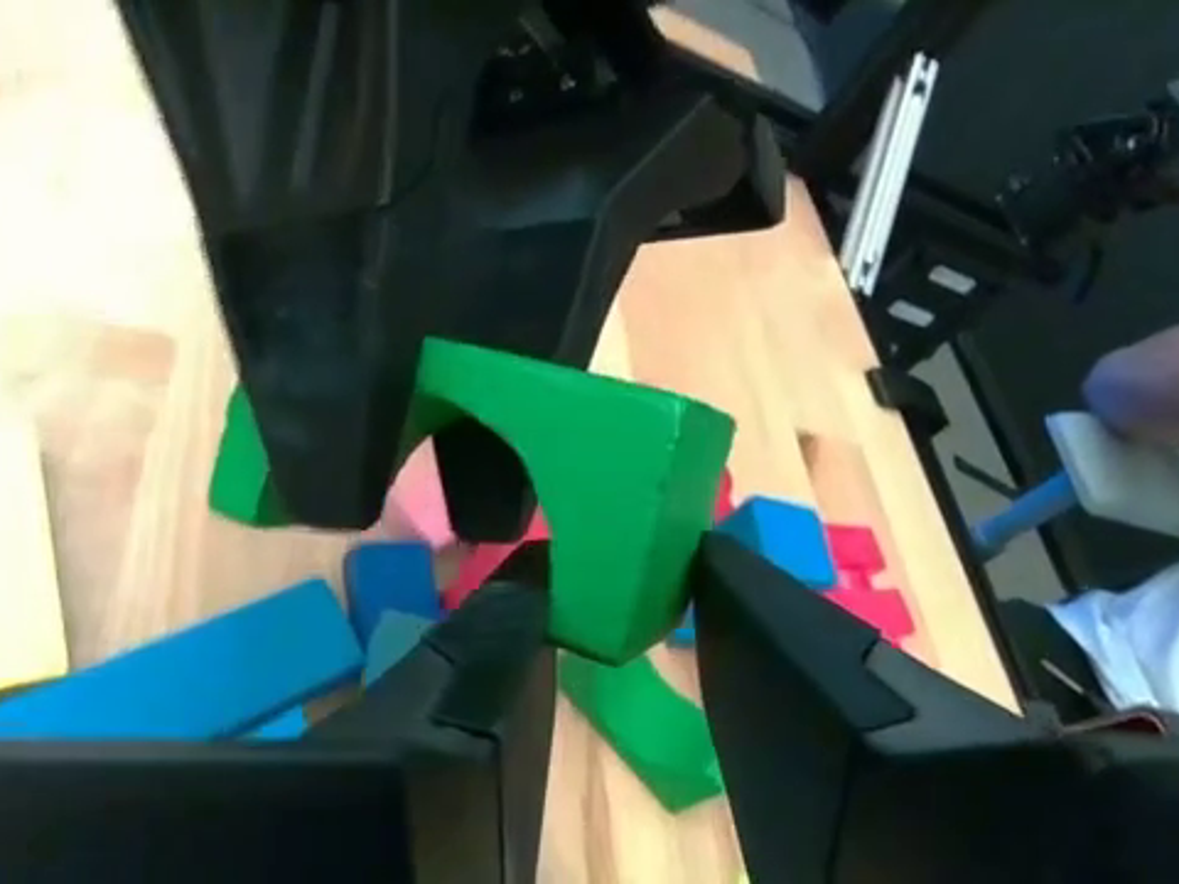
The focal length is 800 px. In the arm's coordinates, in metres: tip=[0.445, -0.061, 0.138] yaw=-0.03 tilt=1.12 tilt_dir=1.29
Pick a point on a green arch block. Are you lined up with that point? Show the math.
Green arch block: pixel (600, 480)
Spot straight below the gripper: (617, 589)
Gap right in the image ≈ -0.017 m
Gap up in the image ≈ -0.004 m
Image right, in the arm's axes = (cos(yaw), sin(yaw)) = (cos(-0.03), sin(-0.03)) = (1.000, -0.030)
Image up, in the arm's axes = (-sin(yaw), cos(yaw)) = (0.030, 1.000)
Move = gap right * image right + gap up * image up = -0.017 * (1.000, -0.030) + (-0.004) * (0.030, 1.000) = (-0.017, -0.003) m
Goal = tip + move = (0.445, -0.061) + (-0.017, -0.003) = (0.428, -0.064) m
Distance to move = sqrt((-0.017)^2 + (-0.003)^2) = 0.017 m
Lined up (within 0.02 m)? 0.017 < 0.02, so yes
